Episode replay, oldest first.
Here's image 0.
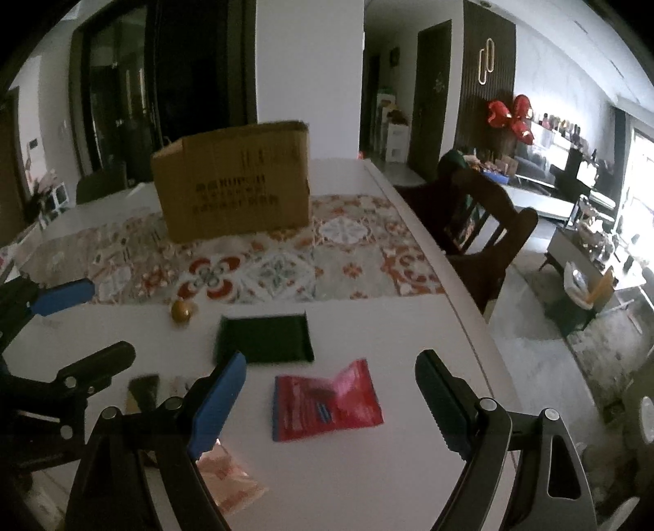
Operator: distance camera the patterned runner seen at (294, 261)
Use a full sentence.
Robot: From where the picture was taken, the patterned runner seen at (294, 261) is about 31.7 centimeters away.
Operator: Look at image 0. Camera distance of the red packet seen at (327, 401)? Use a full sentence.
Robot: The distance from the camera to the red packet seen at (327, 401) is 16.2 centimeters.
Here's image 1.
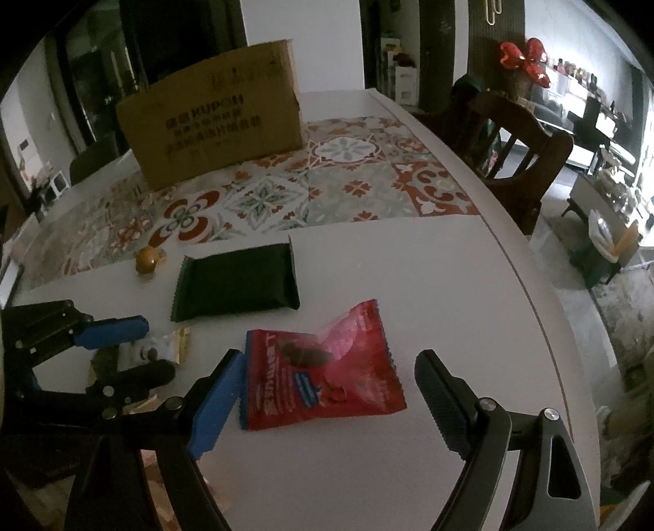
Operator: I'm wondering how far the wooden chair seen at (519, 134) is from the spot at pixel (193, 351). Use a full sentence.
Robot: The straight-line distance between the spot at pixel (193, 351) and the wooden chair seen at (519, 134) is 53.2 centimeters.
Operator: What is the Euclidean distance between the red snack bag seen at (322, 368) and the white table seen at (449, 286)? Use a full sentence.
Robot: The direct distance between the red snack bag seen at (322, 368) and the white table seen at (449, 286) works out to 9.9 centimeters.
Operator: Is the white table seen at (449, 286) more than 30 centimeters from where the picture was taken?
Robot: no
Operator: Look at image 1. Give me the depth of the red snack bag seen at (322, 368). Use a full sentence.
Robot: The distance between the lens and the red snack bag seen at (322, 368) is 10.4 centimeters.
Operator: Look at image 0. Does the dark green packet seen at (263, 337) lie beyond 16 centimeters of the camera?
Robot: yes
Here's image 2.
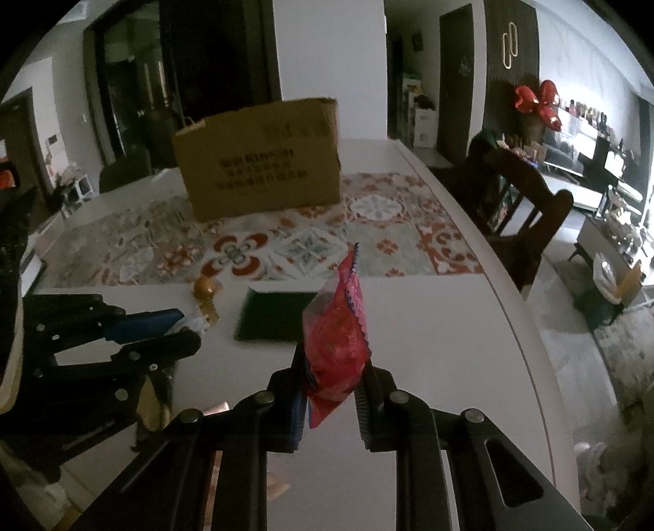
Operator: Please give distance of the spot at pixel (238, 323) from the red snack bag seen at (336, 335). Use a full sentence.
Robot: The spot at pixel (238, 323) and the red snack bag seen at (336, 335) sit about 15.9 centimeters from each other.
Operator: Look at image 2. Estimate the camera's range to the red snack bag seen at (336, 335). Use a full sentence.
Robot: The camera depth at the red snack bag seen at (336, 335) is 8.2 centimeters.
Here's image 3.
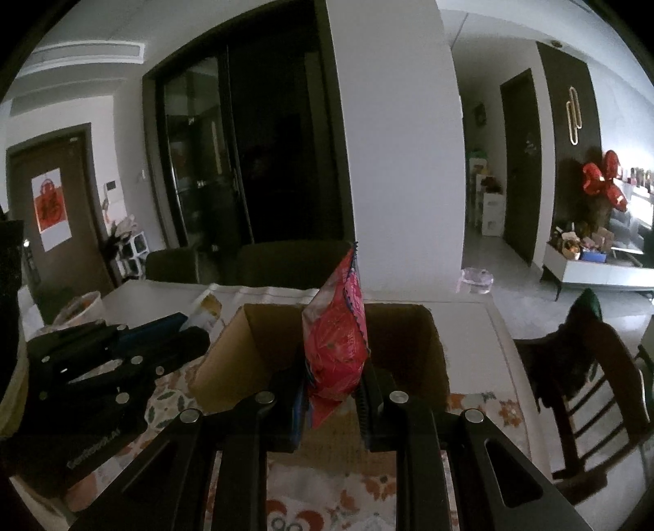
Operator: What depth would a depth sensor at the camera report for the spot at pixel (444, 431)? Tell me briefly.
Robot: The spot at pixel (444, 431) sits 6.4 centimeters from the camera.
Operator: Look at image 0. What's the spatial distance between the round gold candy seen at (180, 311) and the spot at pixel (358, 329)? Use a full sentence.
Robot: The vector from the round gold candy seen at (180, 311) to the spot at pixel (358, 329) has a length of 18.6 centimeters.
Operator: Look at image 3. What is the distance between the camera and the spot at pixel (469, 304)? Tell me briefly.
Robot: The depth of the spot at pixel (469, 304) is 49.9 centimeters.
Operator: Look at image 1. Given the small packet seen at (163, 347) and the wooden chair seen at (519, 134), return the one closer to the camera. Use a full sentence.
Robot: Between the small packet seen at (163, 347) and the wooden chair seen at (519, 134), the lens is nearest to the small packet.
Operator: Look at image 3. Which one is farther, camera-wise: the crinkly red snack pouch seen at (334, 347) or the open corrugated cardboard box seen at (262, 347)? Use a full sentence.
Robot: Between the open corrugated cardboard box seen at (262, 347) and the crinkly red snack pouch seen at (334, 347), the one that lies farther from the camera is the open corrugated cardboard box.
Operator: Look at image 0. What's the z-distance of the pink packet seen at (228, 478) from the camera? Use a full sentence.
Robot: The distance between the lens and the pink packet seen at (228, 478) is 11.5 centimeters.
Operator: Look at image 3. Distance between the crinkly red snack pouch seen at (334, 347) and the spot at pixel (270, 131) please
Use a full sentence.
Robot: A string stretched from the crinkly red snack pouch seen at (334, 347) to the spot at pixel (270, 131) would measure 159.2 centimeters.
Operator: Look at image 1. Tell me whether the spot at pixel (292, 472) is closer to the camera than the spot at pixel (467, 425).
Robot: no
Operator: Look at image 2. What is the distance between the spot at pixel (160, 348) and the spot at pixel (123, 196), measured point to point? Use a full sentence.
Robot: The distance of the spot at pixel (160, 348) from the spot at pixel (123, 196) is about 82.0 centimeters.
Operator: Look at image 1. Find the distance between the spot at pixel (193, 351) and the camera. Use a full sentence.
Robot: Looking through the camera, the spot at pixel (193, 351) is about 13.7 centimeters away.
